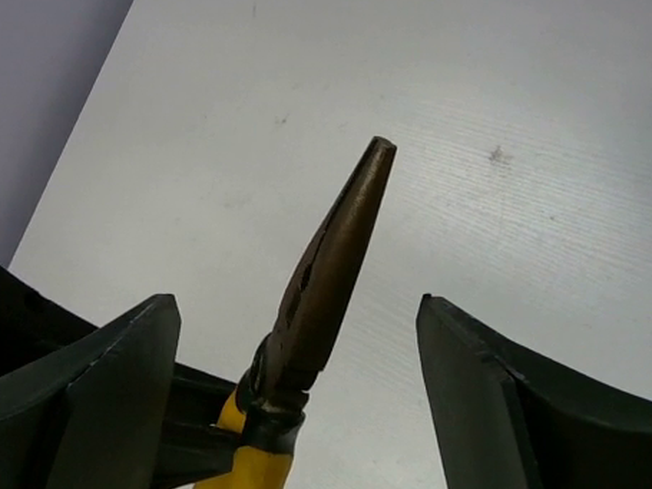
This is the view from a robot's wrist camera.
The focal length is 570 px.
distance camera pixel column 3, row 215
I need it in centimetres.
Answer: approximately 66.4 centimetres
Is it the case that pixel column 222, row 149 is closer to the camera than pixel column 592, row 40?
Answer: no
How far off is pixel column 56, row 276 from whoever took this picture in centimetres?
Answer: approximately 60.0 centimetres
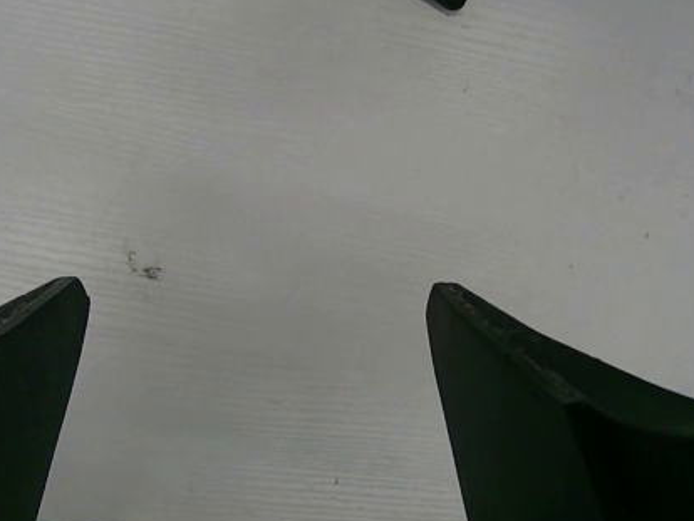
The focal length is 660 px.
distance camera pixel column 5, row 114
I need it in centimetres.
Answer: approximately 24.4 centimetres
How far off is pixel column 649, row 64 from whoever took this picture in centimetres?
Answer: approximately 29.6 centimetres
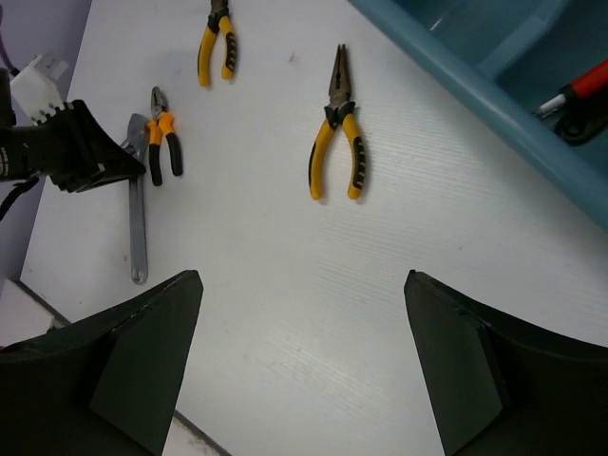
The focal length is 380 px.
distance camera pixel column 344, row 399
I need it in centimetres.
Answer: approximately 34.5 centimetres
How far off is pixel column 481, row 290 from whoever took this picture in centimetres?
Answer: approximately 29.8 centimetres
